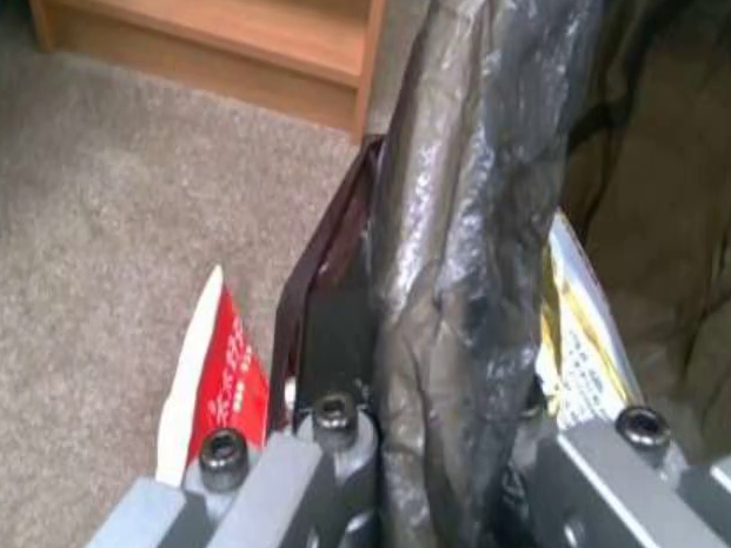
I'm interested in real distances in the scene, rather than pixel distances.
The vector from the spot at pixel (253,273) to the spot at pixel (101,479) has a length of 0.194 metres.
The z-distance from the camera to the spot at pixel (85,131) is 0.616 metres.
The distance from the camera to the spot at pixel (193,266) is 0.555 metres.
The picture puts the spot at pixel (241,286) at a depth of 0.552 metres.
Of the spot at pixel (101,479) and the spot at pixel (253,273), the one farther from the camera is the spot at pixel (253,273).
